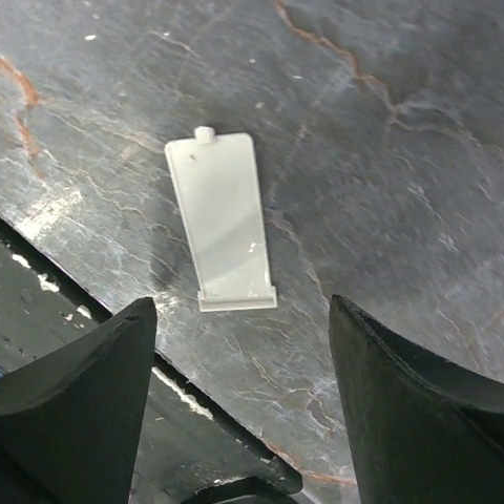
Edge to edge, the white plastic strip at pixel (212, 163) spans 0.024 meters.
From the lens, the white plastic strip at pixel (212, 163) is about 0.126 meters away.
